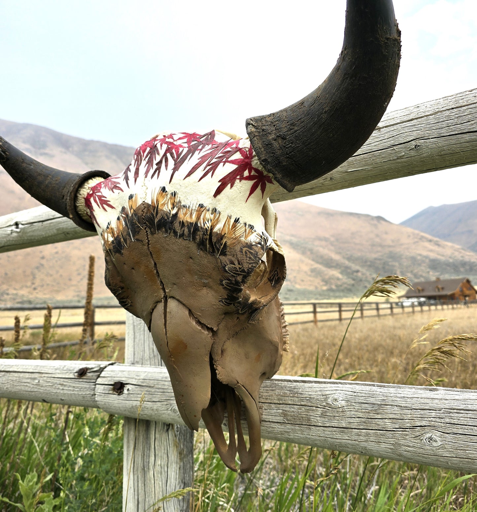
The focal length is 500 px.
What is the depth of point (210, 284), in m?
0.703
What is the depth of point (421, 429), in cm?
88.5
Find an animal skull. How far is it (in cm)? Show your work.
Location: (200, 274)
Opposite edges: (166, 134), (246, 469)
Apparent span = sqrt((246 - 166)^2 + (469 - 134)^2) = 344 px
Actual span ≈ 50.0 cm
Depth = focal length * actual span / apparent span = 500 * 50.0 / 344 = 72.7 cm
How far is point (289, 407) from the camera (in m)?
1.026
